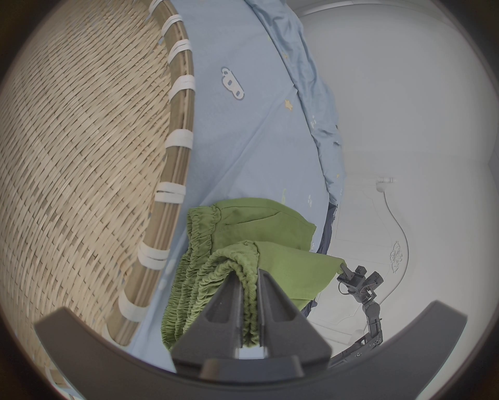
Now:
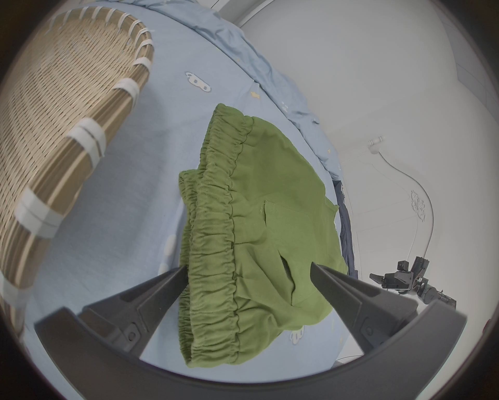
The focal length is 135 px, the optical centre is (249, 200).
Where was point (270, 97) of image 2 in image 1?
[303, 107]
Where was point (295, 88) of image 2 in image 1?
[331, 102]
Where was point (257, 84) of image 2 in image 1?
[295, 91]
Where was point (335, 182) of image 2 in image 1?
[331, 205]
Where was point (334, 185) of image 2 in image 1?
[329, 207]
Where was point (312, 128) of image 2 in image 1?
[331, 149]
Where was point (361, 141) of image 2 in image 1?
[372, 173]
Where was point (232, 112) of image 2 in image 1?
moved
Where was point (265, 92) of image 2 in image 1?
[300, 101]
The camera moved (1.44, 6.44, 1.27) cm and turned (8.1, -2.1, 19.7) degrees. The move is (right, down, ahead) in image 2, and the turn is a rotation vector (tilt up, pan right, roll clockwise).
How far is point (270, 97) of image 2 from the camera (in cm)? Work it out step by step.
Match in image 1: (303, 107)
Lens distortion: too large to triangulate
Estimated depth ~ 39.4 cm
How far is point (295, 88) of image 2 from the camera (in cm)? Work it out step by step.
Match in image 1: (331, 102)
Lens distortion: too large to triangulate
Estimated depth ~ 53.6 cm
